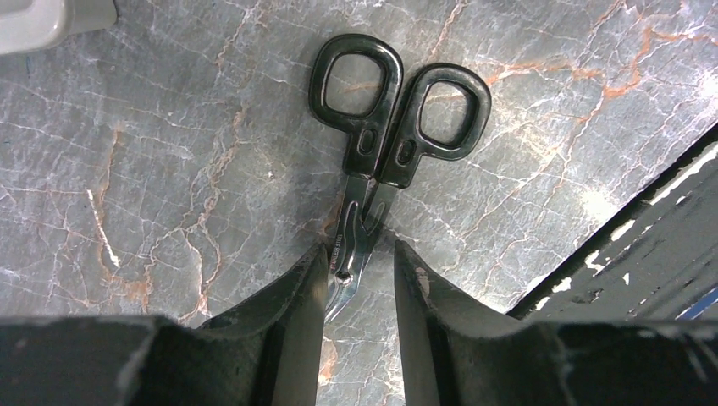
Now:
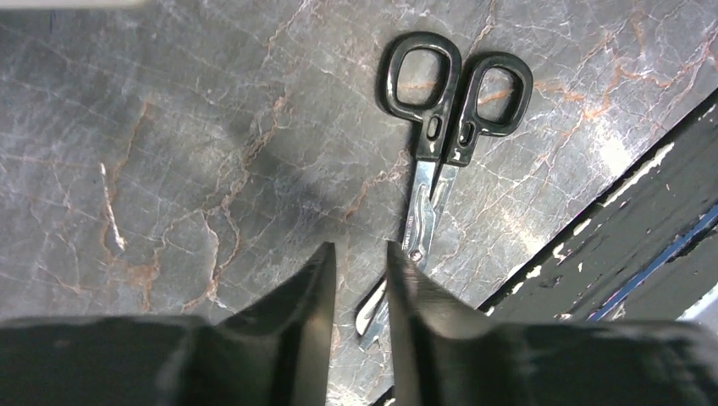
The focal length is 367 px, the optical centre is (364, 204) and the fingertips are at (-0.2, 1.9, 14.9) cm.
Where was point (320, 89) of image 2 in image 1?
[277, 99]
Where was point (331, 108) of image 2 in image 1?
[291, 118]
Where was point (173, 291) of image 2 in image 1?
[167, 305]
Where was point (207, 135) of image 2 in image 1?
[174, 157]
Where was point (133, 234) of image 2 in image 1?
[124, 253]
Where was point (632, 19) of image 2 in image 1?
out of view
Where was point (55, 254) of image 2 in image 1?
[64, 272]
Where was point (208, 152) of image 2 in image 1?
[178, 173]
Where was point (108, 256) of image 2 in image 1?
[107, 273]
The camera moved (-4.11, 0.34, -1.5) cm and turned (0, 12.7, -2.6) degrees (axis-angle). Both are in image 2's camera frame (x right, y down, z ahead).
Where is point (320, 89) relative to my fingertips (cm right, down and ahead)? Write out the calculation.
Same point in image 1: (277, 99)
Lens distortion: small
With the camera's turn undone = (277, 99) rotated by (0, -12.7, 2.6) degrees = (190, 84)
Parallax in x = 190 - 320 = -130 px
Pixels from centre = 190 - 364 = -174 px
Depth = (focal length · move right - pixels from centre · move ahead) / parallax = (367 · (-4.11) - (-174) · (-1.5)) / (-130) = (-1508.37 - 261) / (-130) = -1769.37 / (-130) = 13.6 cm
Right of the camera = (x - centre x) · depth / focal length = (320 - 364) · 13.6 / 367 = -1.6 cm
Down from the camera = (y - centre y) · depth / focal length = (89 - 204) · 13.6 / 367 = -4.3 cm
Offset = (right, down, depth) - fingertips = (-1.6, -4.3, 13.6) - (-0.2, 1.9, 14.9) = (-1.4, -6.2, -1.3) cm
Is that point where the fingertips would close? no
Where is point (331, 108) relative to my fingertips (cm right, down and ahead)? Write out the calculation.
Same point in image 1: (291, 118)
Lens distortion: small
With the camera's turn undone = (291, 118) rotated by (0, -12.7, 2.6) degrees = (205, 106)
Parallax in x = 205 - 331 = -126 px
Pixels from centre = 205 - 364 = -159 px
Depth = (focal length · move right - pixels from centre · move ahead) / parallax = (367 · (-4.11) - (-159) · (-1.5)) / (-126) = (-1508.37 - 238.5) / (-126) = -1746.87 / (-126) = 13.9 cm
Right of the camera = (x - centre x) · depth / focal length = (331 - 364) · 13.9 / 367 = -1.2 cm
Down from the camera = (y - centre y) · depth / focal length = (108 - 204) · 13.9 / 367 = -3.6 cm
Offset = (right, down, depth) - fingertips = (-1.2, -3.6, 13.9) - (-0.2, 1.9, 14.9) = (-1.0, -5.5, -1.0) cm
Is that point where the fingertips would close? no
